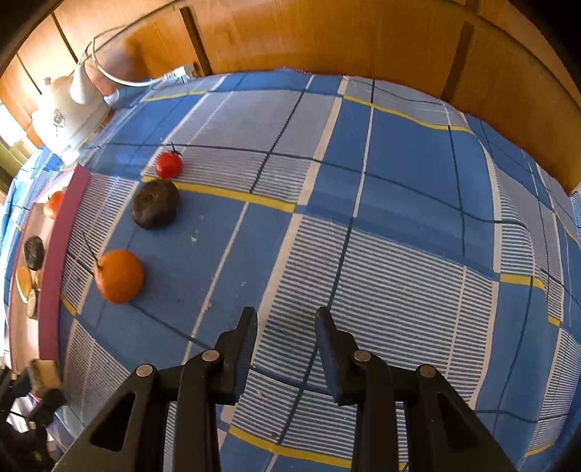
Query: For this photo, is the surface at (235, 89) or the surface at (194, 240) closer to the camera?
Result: the surface at (194, 240)
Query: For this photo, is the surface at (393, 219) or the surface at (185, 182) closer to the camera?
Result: the surface at (393, 219)
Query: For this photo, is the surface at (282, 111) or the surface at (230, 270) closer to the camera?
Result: the surface at (230, 270)
